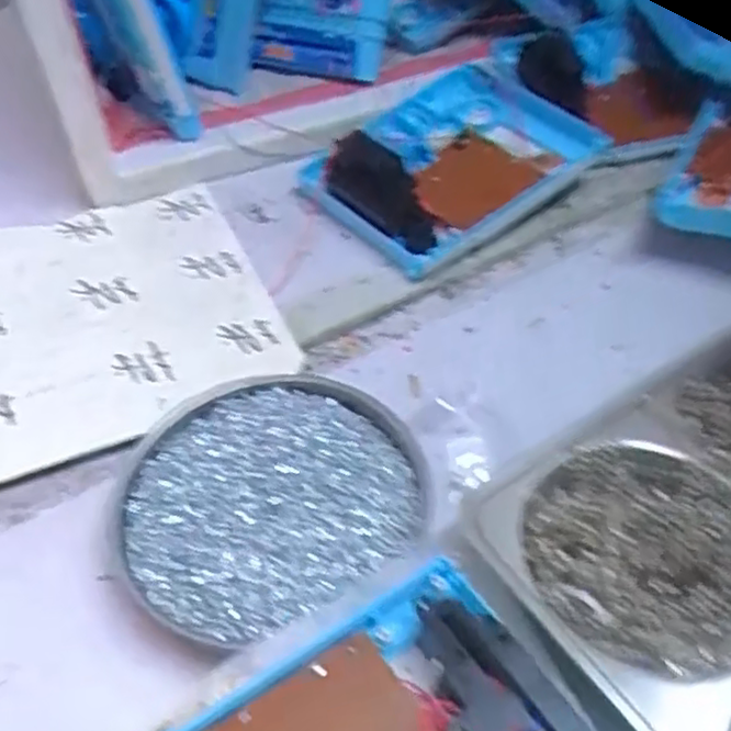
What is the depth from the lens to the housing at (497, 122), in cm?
51.0
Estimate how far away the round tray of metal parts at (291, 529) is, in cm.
34.3
